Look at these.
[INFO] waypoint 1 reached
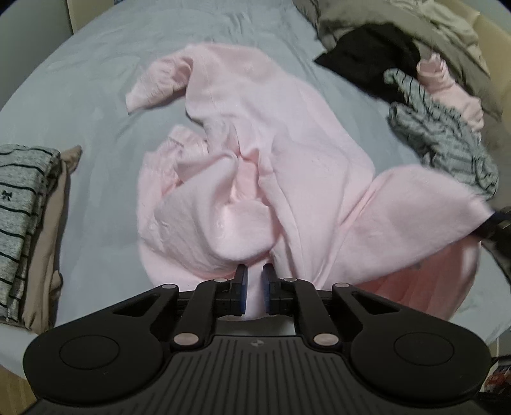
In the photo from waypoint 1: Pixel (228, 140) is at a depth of 23.4 centimeters.
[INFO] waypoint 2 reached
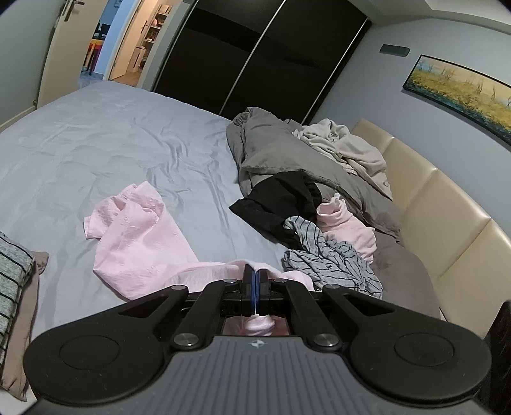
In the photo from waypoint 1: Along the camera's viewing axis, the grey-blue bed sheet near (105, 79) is 35.1 centimeters out.
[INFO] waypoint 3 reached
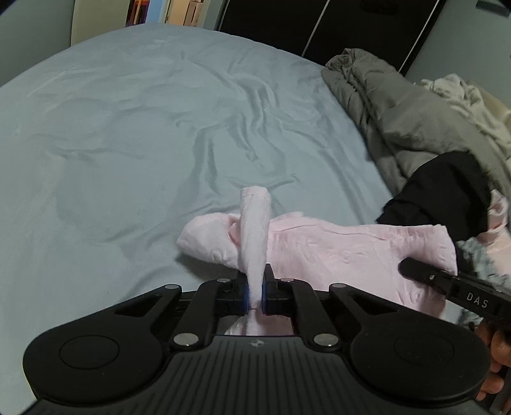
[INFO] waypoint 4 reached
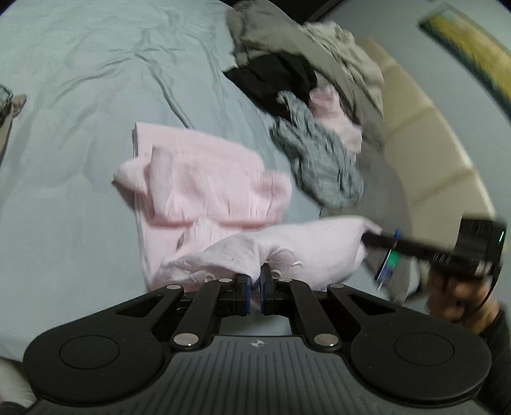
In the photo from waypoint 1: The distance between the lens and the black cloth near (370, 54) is 43.7 centimeters.
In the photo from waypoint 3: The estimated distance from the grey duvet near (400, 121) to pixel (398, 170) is 9.9 centimeters.
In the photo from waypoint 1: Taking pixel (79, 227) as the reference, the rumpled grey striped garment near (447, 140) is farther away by 12.8 centimeters.
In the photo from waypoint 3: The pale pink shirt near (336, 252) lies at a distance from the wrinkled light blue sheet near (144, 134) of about 25.3 centimeters.
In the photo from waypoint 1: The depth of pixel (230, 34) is 49.1 centimeters.
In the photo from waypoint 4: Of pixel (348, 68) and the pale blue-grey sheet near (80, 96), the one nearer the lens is the pale blue-grey sheet near (80, 96).
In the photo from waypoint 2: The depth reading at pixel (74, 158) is 51.0 centimeters.
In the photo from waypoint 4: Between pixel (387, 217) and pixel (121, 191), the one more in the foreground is pixel (121, 191).
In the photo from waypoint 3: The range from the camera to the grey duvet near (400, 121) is 37.5 centimeters.
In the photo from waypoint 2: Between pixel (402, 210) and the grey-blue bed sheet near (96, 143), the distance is 159.1 centimeters.
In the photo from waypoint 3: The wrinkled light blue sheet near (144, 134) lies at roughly 26.1 centimeters from the camera.
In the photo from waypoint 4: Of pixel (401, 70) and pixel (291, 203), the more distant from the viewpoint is pixel (401, 70).
